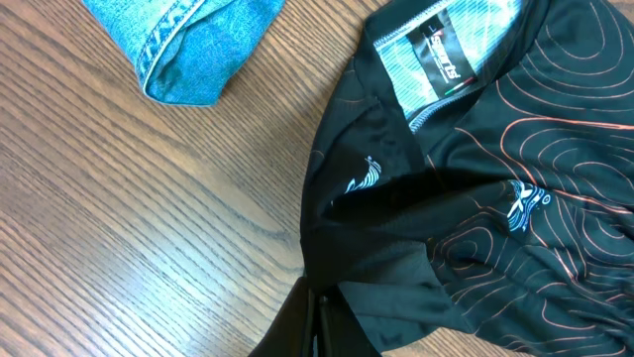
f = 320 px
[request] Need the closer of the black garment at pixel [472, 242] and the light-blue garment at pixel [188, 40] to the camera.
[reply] That's the light-blue garment.
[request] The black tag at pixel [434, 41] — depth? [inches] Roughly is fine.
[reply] 8 in from the camera.
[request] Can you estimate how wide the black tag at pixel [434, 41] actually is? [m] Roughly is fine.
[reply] roughly 0.03 m
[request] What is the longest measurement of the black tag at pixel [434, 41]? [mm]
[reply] I'd say 50 mm.
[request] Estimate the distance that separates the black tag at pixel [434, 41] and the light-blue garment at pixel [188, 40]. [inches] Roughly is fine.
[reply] Around 6 in.
